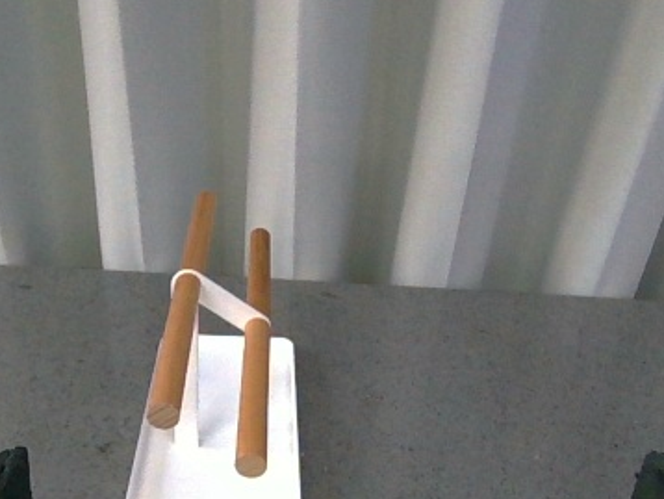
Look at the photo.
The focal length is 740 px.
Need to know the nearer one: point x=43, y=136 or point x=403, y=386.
Closer: point x=403, y=386

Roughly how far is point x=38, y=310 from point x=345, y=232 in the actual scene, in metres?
The distance is about 0.296 metres.

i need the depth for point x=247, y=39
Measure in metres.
Roughly 0.628 metres from the viewpoint.

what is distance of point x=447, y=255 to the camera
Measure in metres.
Close to 0.717 metres.

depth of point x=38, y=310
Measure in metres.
Approximately 0.629 metres.

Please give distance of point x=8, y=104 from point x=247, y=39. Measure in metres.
~0.224 metres

